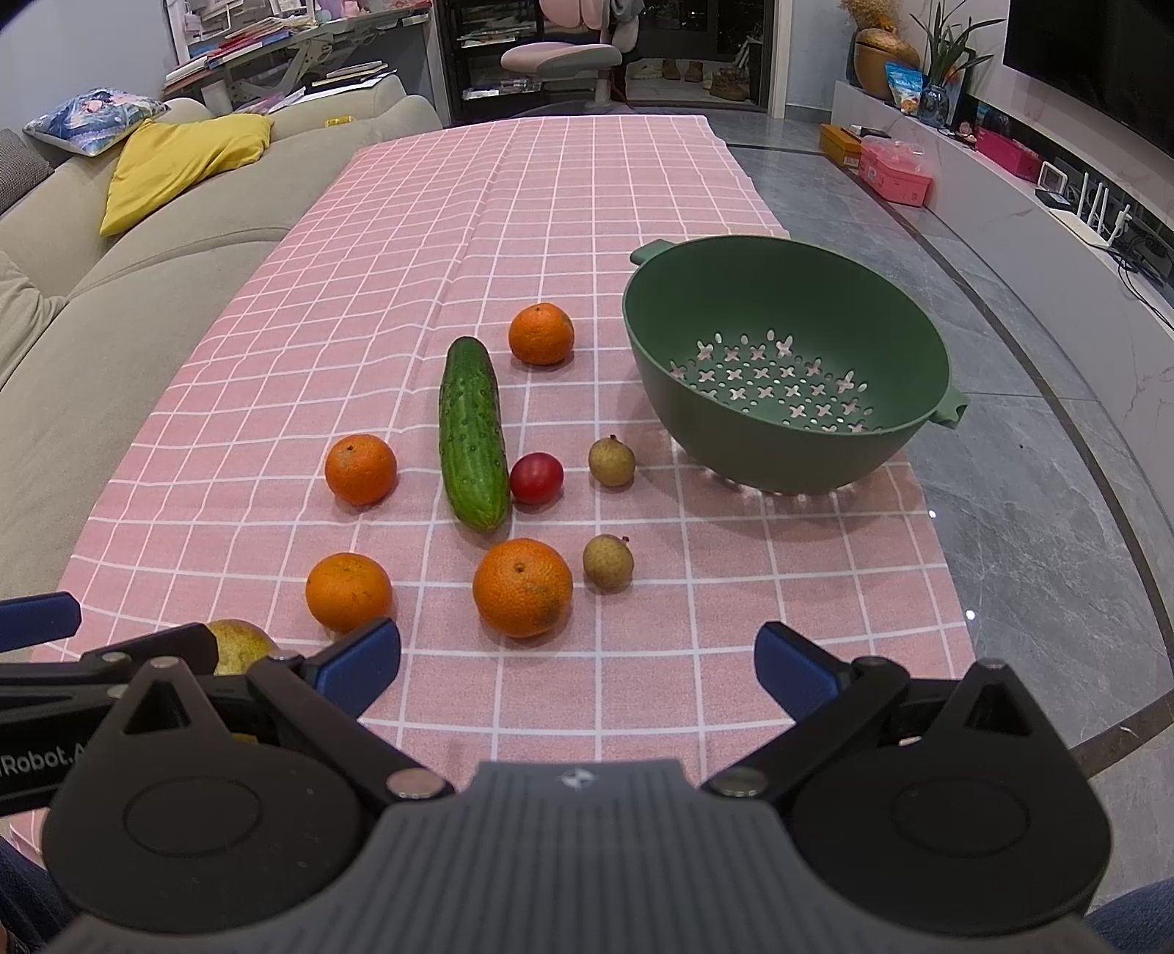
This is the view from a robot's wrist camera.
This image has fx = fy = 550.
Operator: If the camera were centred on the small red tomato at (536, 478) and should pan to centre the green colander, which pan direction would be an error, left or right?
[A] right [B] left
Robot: B
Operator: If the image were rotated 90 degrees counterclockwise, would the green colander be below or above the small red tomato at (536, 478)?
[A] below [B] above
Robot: B
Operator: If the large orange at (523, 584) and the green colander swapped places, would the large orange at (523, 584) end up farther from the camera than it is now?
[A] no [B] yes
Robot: B
